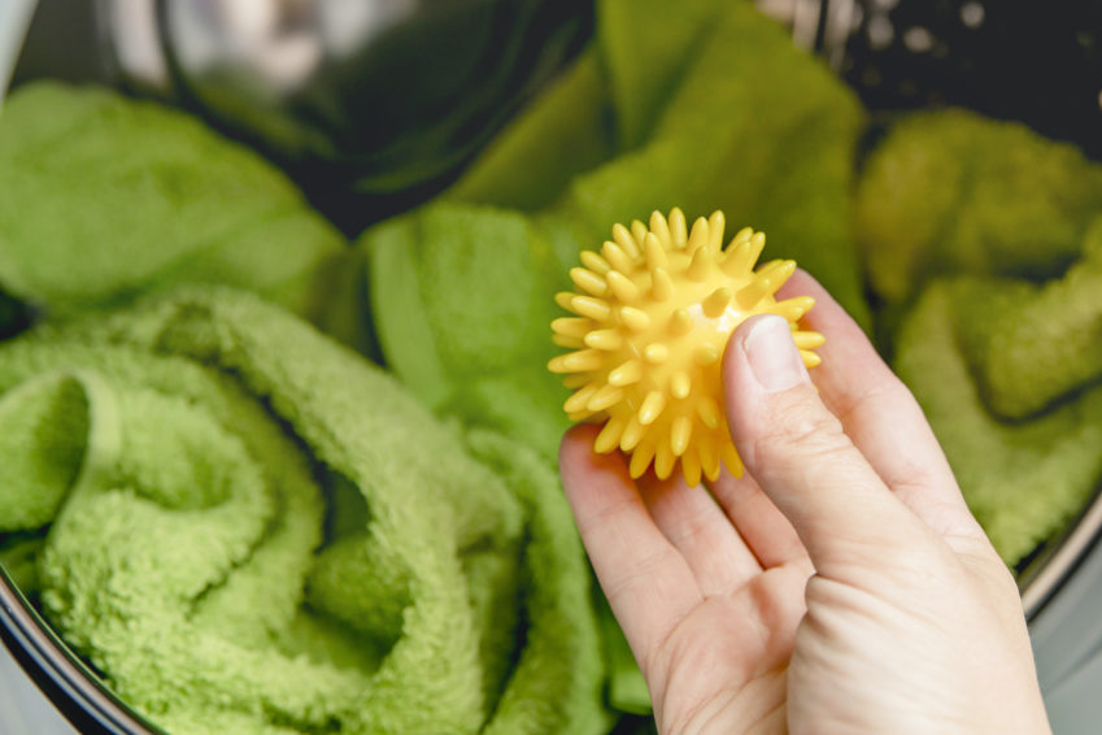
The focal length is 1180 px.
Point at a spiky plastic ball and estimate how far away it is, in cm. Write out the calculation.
Pixel: (666, 339)
Endpoints: (628, 472), (717, 212)
Apparent size = sqrt((717 - 628)^2 + (472 - 212)^2) = 275 px
Physical size: about 6.4 cm
Depth = focal length * physical size / apparent size = 1180 * 6.4 / 275 = 27.5 cm
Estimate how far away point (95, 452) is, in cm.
30.8
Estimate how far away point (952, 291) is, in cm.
38.4
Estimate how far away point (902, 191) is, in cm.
40.2
